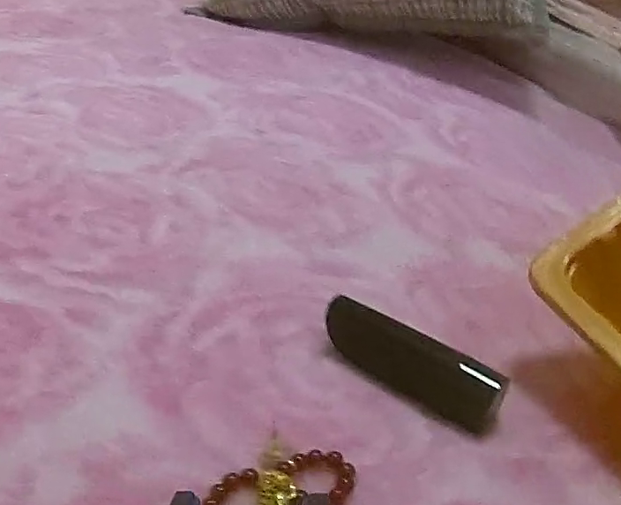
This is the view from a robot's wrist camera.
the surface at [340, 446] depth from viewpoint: 8 inches
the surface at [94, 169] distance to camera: 15 inches
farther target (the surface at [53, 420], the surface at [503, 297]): The surface at [503, 297]
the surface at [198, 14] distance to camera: 28 inches
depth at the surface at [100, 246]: 12 inches
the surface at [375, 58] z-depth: 25 inches
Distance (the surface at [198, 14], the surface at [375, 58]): 9 inches
